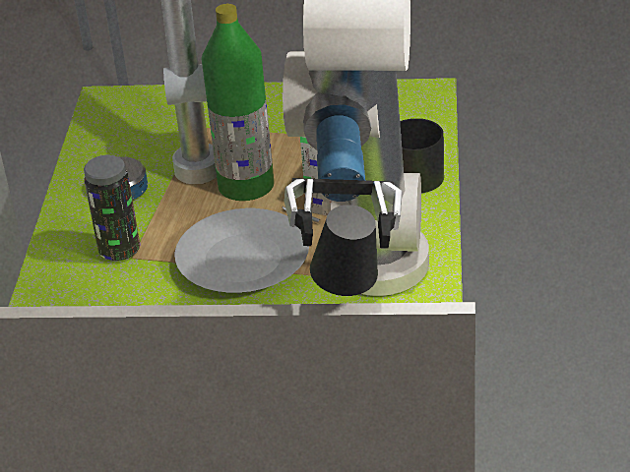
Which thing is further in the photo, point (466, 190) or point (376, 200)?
point (466, 190)

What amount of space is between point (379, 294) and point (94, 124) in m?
0.665

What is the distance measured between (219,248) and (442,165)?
0.368 metres

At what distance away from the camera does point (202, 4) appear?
4480mm

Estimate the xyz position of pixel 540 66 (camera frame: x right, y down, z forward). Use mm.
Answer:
(623, -468, 4083)

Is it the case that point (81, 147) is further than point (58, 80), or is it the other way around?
point (58, 80)

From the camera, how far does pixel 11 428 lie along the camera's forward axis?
1.864m

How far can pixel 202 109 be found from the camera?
7.418 ft

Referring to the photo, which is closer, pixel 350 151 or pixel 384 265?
pixel 350 151

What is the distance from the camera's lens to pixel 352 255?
1657mm

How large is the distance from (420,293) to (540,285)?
1327 millimetres

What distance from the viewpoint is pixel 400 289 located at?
207.3 cm

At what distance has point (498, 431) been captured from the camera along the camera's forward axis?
9.872 ft

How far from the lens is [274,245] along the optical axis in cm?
217.7

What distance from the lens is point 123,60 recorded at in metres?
3.931

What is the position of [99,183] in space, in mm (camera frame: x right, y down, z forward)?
(-303, -74, 2088)

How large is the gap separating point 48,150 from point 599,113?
145.4 cm

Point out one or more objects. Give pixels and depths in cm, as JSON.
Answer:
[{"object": "bottle", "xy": [237, 109], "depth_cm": 217.2}, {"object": "cup", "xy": [346, 252], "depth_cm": 165.4}]
